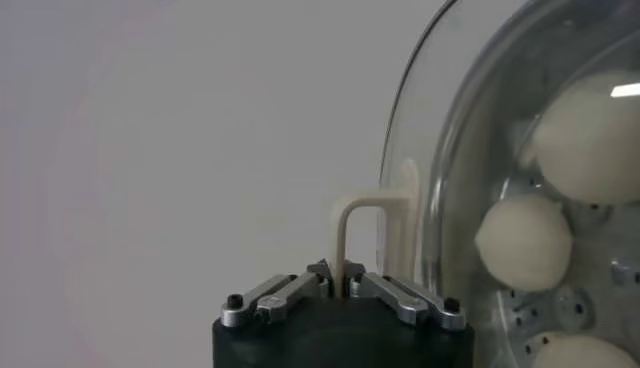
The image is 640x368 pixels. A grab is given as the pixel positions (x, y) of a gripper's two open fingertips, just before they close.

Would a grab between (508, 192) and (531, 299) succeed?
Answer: Yes

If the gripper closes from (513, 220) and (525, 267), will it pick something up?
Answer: No

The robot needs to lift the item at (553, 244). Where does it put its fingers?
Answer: [[519, 297], [527, 188]]

